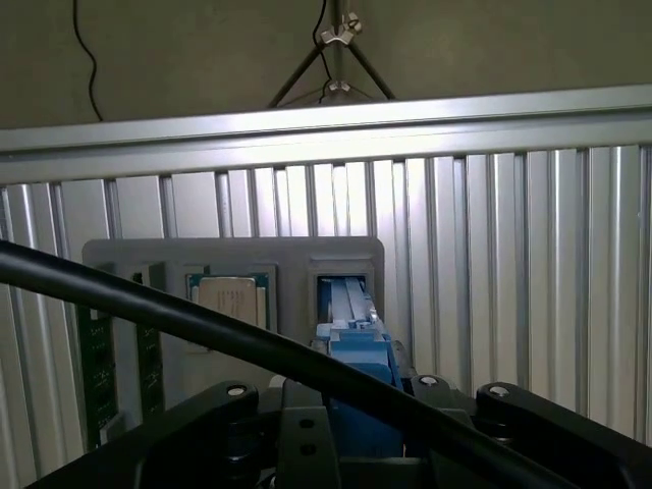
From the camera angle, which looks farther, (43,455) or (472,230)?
(43,455)

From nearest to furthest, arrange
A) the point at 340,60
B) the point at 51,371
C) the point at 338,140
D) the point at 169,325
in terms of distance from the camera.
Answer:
1. the point at 169,325
2. the point at 338,140
3. the point at 51,371
4. the point at 340,60

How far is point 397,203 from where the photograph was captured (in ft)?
0.88

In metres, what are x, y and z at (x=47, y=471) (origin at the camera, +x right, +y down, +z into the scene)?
(-0.209, 0.167, 0.298)

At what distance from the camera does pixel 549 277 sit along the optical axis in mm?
268

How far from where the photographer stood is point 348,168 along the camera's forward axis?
0.27 m

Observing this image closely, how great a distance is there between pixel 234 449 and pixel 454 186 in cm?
22.1

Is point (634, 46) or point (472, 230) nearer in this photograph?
point (472, 230)

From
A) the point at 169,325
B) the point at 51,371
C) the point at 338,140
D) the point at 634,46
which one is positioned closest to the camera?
the point at 169,325

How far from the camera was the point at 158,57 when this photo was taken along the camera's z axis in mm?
1098

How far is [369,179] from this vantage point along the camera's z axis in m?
0.27

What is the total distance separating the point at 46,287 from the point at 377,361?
0.272ft

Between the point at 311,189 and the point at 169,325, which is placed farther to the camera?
the point at 311,189

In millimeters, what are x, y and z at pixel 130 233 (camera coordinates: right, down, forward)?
(-135, -10, 277)

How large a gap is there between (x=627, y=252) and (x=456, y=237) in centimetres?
11.4

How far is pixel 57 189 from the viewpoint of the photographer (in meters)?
0.28

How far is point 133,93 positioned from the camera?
1104 mm

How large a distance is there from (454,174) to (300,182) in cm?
10.4

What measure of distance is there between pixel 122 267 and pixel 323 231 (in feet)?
0.44

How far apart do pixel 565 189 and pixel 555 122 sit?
0.04 meters

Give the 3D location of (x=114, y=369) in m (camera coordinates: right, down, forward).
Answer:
(-0.148, 0.084, 0.278)

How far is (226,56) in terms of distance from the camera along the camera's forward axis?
1091mm

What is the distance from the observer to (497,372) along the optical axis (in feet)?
0.90
